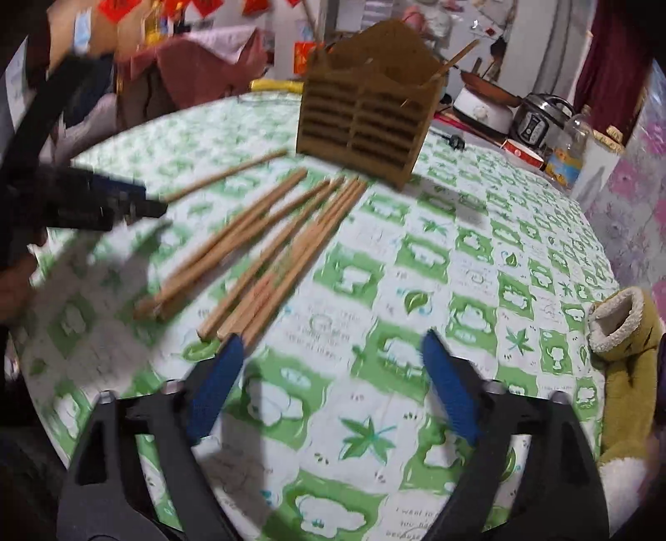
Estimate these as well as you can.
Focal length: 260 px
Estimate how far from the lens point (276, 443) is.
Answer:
93 millimeters
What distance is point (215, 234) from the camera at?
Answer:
174 millimeters
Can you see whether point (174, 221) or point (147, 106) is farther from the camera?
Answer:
point (147, 106)
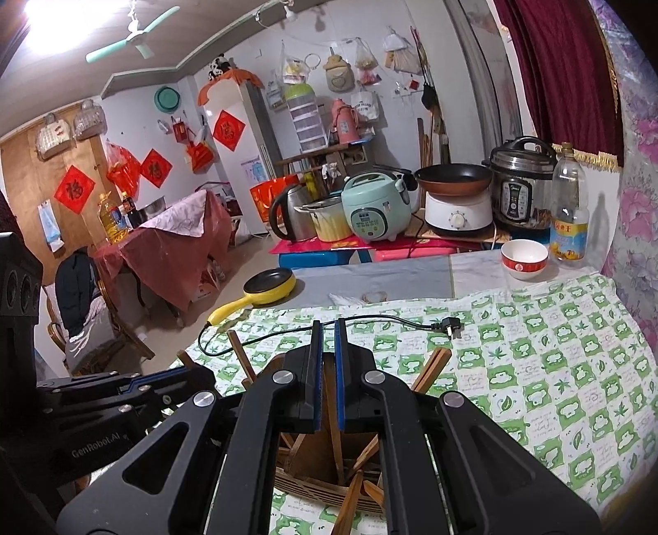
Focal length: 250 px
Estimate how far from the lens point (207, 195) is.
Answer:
1700 millimeters
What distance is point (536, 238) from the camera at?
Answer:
564 millimeters
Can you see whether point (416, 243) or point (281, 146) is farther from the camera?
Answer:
point (281, 146)
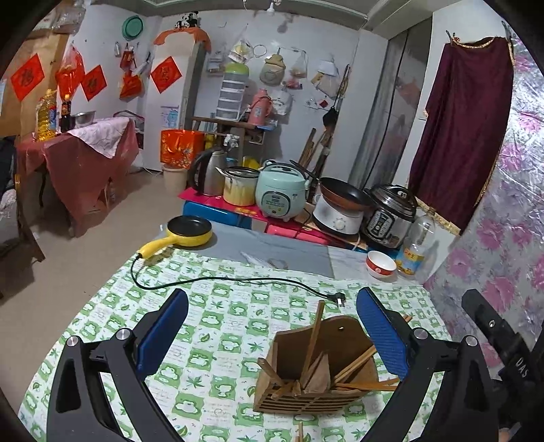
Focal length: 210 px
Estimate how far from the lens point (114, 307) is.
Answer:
324 millimeters
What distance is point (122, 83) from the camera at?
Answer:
1548 millimeters
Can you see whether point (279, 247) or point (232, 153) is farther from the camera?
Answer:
point (232, 153)
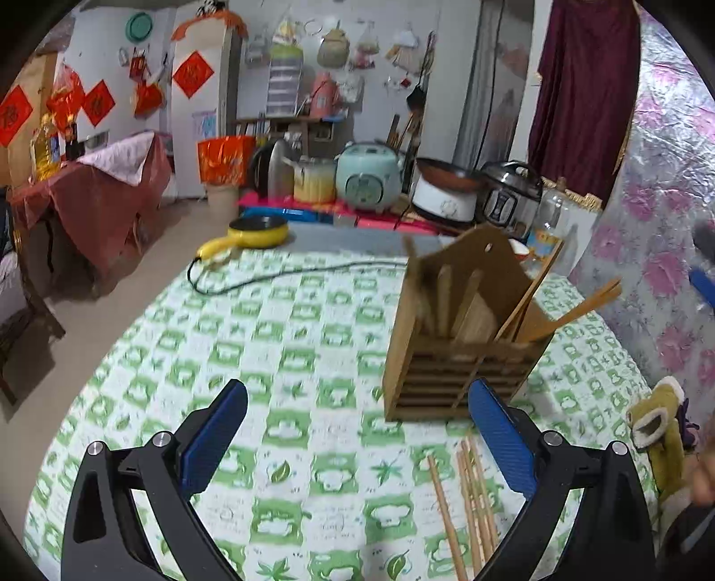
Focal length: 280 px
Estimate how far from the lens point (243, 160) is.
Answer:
1538 millimeters
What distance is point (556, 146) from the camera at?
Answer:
704 millimeters
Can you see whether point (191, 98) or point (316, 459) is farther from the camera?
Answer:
point (191, 98)
